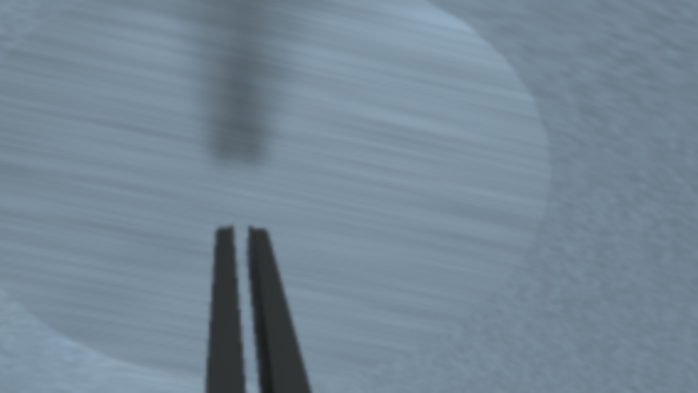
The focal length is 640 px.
What's the range from the camera to the surface at [65, 295]?
A) 0.351m B) 0.220m C) 0.138m D) 0.086m
=> C
distance from camera to the plate at [310, 20]?
A) 0.153m B) 0.098m
=> B
What depth does the camera see the surface at [468, 224] at?
A) 0.247m B) 0.136m
=> B
Distance of the surface at [586, 121] from camera < 0.3m?
A) Yes B) No
=> A
